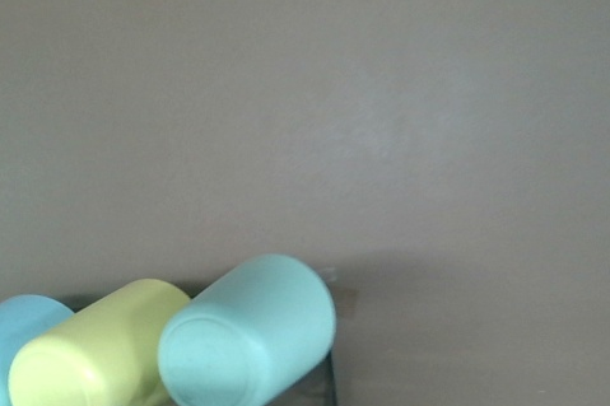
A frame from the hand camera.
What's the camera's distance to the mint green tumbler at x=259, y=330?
217 millimetres

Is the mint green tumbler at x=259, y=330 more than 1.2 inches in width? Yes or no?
yes

